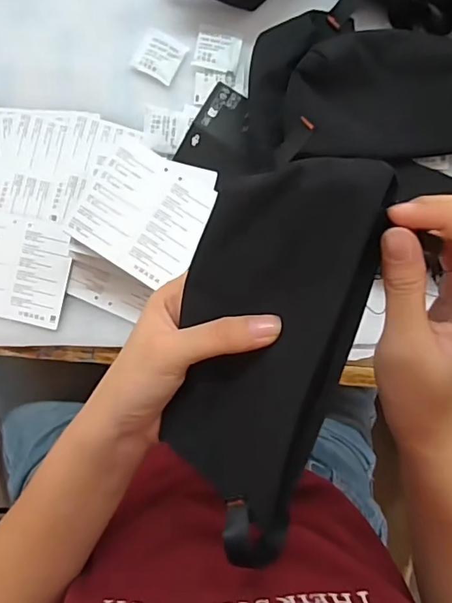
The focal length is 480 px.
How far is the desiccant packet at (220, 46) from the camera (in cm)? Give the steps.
Edges: (195, 44), (240, 54)
Physical size ≈ 4.1 cm
Size in pixels = √((240 - 195)² + (54 - 44)²) = 46 px
Distance from the camera = focal length × physical size / size in pixels = 480 × 4.1 / 46 = 42.8 cm
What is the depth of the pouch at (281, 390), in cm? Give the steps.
Edges: (370, 160), (234, 564)
Physical size ≈ 22.1 cm
Size in pixels = √((370 - 234)² + (564 - 160)²) = 426 px
Distance from the camera = focal length × physical size / size in pixels = 480 × 22.1 / 426 = 24.9 cm
